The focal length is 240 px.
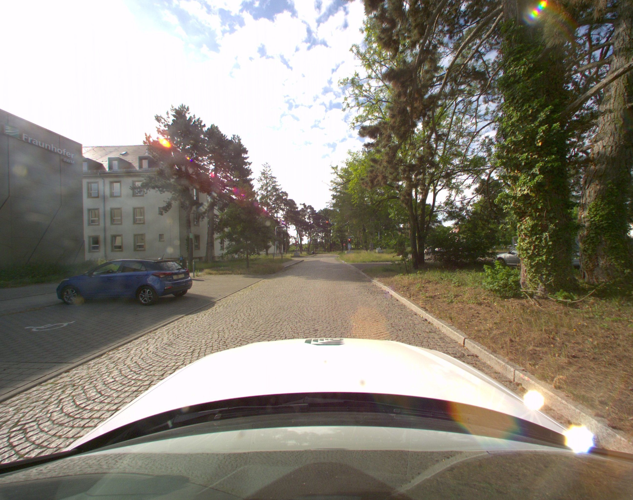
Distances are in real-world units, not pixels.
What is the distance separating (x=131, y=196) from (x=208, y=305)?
31861mm

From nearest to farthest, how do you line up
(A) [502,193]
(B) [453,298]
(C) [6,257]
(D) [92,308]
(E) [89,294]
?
(A) [502,193]
(B) [453,298]
(D) [92,308]
(E) [89,294]
(C) [6,257]

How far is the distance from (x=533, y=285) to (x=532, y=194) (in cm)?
183

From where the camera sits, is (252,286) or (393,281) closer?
(393,281)

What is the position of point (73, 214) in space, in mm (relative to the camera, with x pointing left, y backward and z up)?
(18499, -17698, 2536)

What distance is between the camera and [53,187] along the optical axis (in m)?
16.5

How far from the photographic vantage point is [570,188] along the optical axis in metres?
4.94

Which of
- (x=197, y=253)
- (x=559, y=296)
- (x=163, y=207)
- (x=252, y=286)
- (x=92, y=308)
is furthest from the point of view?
(x=197, y=253)

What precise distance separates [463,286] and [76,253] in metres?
24.9

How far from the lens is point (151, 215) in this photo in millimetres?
30346

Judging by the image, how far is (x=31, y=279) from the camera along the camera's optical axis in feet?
40.5

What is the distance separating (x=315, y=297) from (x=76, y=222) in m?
21.3

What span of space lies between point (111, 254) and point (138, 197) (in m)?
8.04

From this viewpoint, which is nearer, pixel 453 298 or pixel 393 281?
pixel 453 298

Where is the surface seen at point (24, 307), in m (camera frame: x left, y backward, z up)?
(9.03, -7.21, -1.79)

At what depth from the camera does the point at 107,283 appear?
25.0 feet

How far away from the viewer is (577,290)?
458cm

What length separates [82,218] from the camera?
18.4 meters

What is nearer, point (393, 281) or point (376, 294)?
point (376, 294)

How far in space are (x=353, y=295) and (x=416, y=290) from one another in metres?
1.97

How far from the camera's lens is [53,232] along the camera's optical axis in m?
16.4

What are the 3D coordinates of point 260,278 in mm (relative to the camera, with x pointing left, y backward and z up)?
(3758, -14756, -1829)

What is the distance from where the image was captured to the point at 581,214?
598 centimetres
